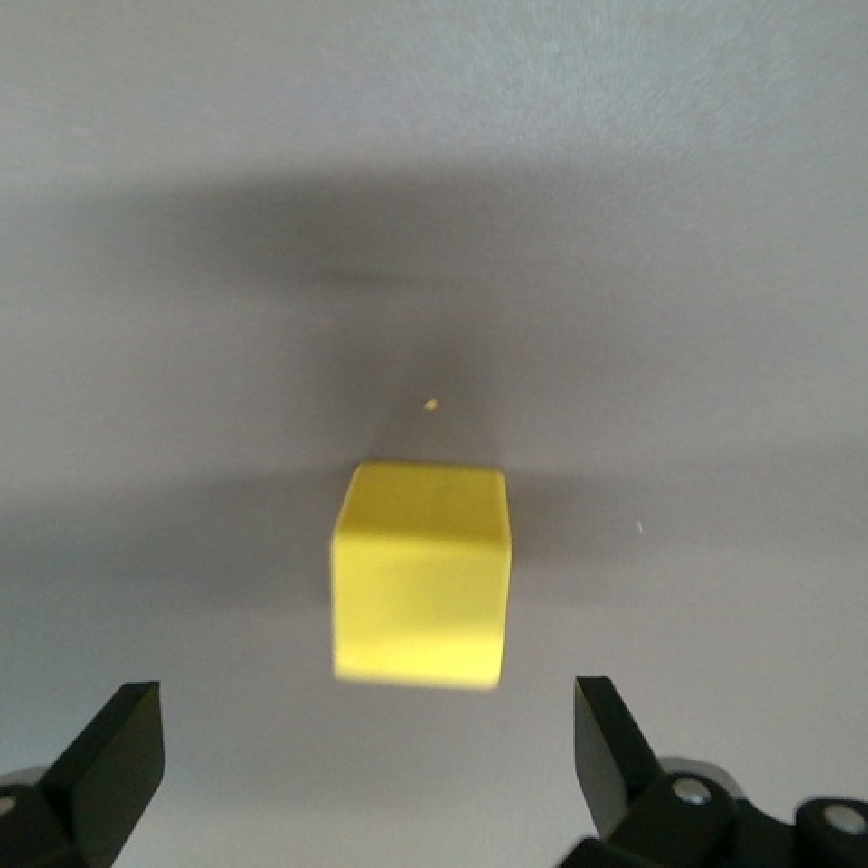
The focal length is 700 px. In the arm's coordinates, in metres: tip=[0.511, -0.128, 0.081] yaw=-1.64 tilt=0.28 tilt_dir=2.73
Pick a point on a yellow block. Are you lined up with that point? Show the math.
Yellow block: at (422, 575)
Where the gripper would land: (382, 624)
Offset right in the image ~ 0.011 m
Offset up in the image ~ 0.015 m
Image right, in the arm's axes = (cos(yaw), sin(yaw)) = (cos(-1.64), sin(-1.64)) = (-0.069, -0.998)
Image up, in the arm's axes = (-sin(yaw), cos(yaw)) = (0.998, -0.069)
Move = offset right * image right + offset up * image up = 0.011 * (-0.069, -0.998) + 0.015 * (0.998, -0.069) = (0.014, -0.012) m
Target = tip + move = (0.511, -0.128) + (0.014, -0.012) = (0.525, -0.140) m
Distance to move = sqrt(0.014**2 + (-0.012)**2) = 0.018 m
Lined up (within 0.02 m)? 0.018 < 0.02, so yes
